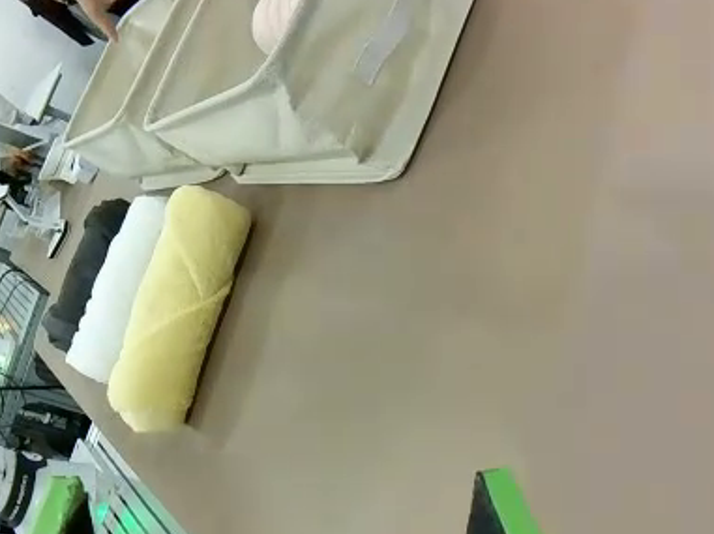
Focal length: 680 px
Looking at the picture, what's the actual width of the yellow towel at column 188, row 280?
It's about 7.6 cm across.
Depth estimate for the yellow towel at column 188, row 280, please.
The depth is 59.1 cm.
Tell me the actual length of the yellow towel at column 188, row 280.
I'd guess 22.3 cm.
